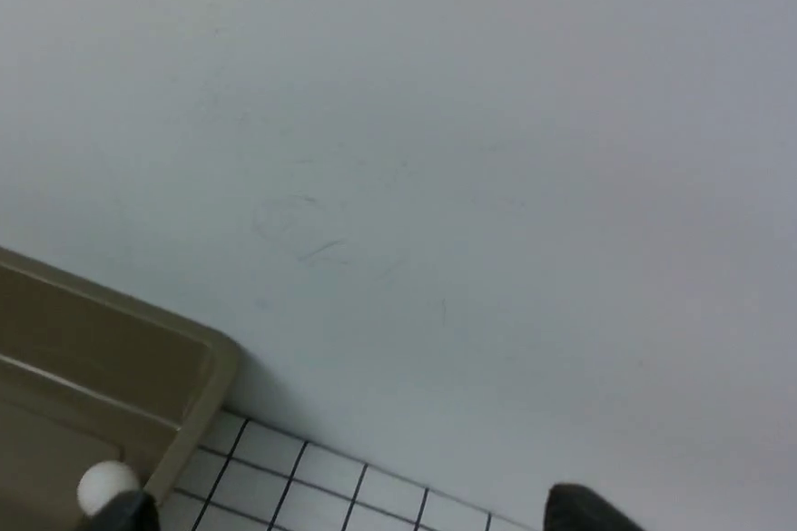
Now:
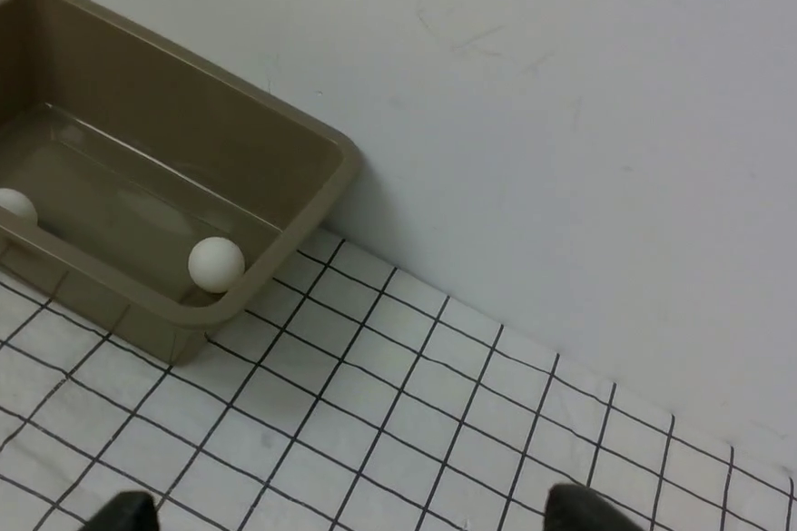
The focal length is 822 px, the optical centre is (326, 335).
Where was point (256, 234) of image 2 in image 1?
[151, 434]
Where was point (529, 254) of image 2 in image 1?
[436, 430]
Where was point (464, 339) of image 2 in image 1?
[385, 517]
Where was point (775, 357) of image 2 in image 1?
[712, 518]
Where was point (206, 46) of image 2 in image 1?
[61, 256]
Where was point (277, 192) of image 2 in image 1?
[163, 393]
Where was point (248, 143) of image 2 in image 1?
[121, 352]
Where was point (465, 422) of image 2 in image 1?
out of view
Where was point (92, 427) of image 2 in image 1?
out of view
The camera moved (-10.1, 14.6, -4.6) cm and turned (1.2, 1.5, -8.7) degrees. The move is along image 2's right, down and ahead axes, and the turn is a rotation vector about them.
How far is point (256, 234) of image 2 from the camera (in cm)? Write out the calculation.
Match in image 1: (151, 434)
Lens distortion: small
Corrected for the turn = (151, 434) rotated by (-1.2, -1.5, 8.7) degrees = (114, 423)
Parallax in y = 423 - 234 = 189 px
Pixels from centre = 423 - 335 = 88 px
Depth = (focal length × move down - pixels from centre × move ahead) / parallax = (822 × 14.6 - 88 × (-4.6)) / 189 = (12001.2 - (-404.8)) / 189 = 12406 / 189 = 65.6 cm
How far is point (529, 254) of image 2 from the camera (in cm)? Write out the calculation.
Match in image 1: (436, 430)
Lens distortion: small
Corrected for the turn = (436, 430) rotated by (-1.2, -1.5, 8.7) degrees = (398, 461)
Parallax in y = 461 - 254 = 207 px
Pixels from centre = 461 - 335 = 126 px
Depth = (focal length × move down - pixels from centre × move ahead) / parallax = (822 × 14.6 - 126 × (-4.6)) / 207 = (12001.2 - (-579.6)) / 207 = 12580.8 / 207 = 60.8 cm
